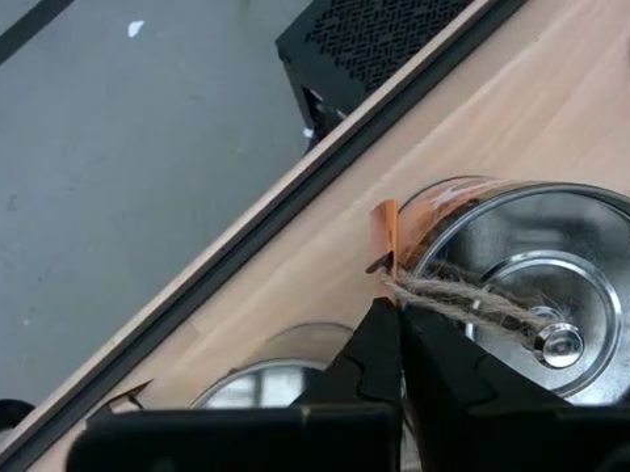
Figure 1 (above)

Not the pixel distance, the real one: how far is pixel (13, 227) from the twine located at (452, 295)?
4.8 feet.
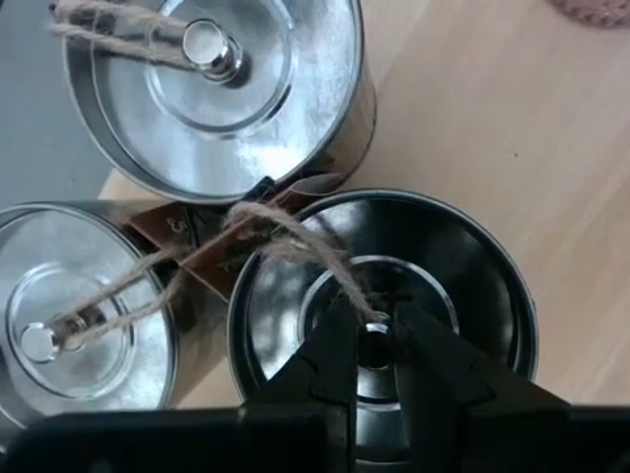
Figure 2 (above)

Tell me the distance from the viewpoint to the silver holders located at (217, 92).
0.4 feet.
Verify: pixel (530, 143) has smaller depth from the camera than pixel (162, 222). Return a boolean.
False
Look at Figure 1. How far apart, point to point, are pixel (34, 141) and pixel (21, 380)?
2.2 feet.
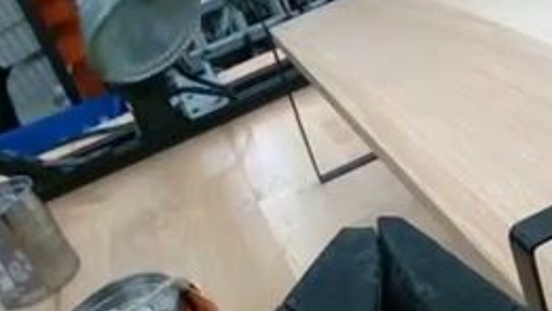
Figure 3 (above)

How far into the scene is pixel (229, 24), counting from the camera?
8.2 feet.
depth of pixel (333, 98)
1.3 feet.
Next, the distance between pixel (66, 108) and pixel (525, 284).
9.4 feet.
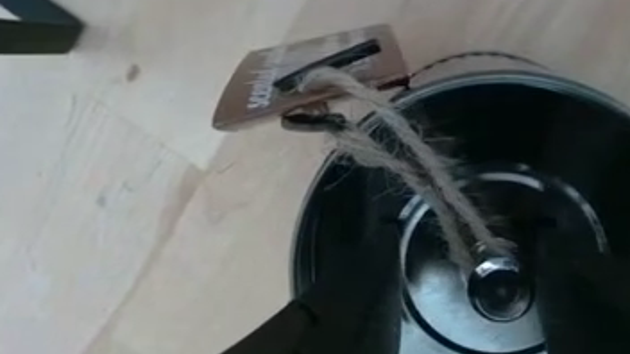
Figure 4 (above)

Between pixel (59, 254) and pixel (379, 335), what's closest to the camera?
Pixel (379, 335).
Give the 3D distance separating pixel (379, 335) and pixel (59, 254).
0.6 feet.
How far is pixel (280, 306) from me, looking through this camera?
0.7 feet.
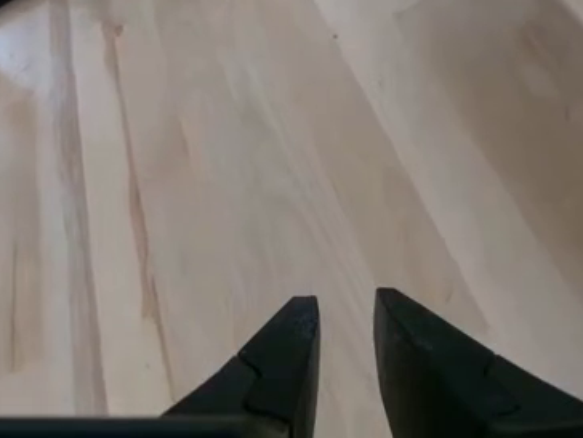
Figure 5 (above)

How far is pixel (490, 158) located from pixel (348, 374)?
0.5 feet.
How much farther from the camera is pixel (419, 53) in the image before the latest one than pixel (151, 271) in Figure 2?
0.2 feet.
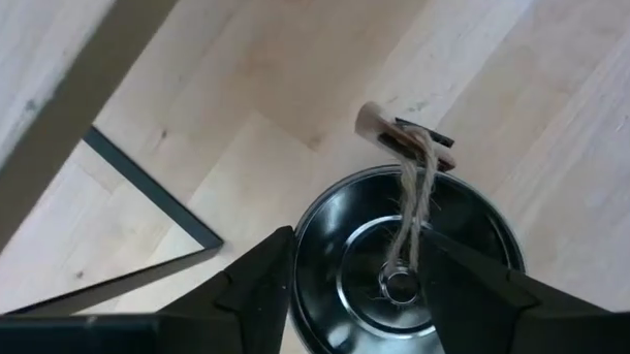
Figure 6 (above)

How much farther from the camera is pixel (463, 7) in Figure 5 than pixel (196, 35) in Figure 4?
0.7 feet.
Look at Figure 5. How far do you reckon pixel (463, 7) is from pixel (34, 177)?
1.3 feet.
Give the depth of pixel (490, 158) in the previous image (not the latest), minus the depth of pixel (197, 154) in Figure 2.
0.7 feet.
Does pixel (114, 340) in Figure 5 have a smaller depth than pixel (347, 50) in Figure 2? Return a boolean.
False
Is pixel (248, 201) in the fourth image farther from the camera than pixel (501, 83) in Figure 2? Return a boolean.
True
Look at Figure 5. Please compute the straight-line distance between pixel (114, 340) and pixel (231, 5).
1.0 feet.
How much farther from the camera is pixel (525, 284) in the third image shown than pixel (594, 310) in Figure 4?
0.4 feet.
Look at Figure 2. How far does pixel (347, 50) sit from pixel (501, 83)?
0.3 feet.
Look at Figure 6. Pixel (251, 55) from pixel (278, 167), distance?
0.2 feet.
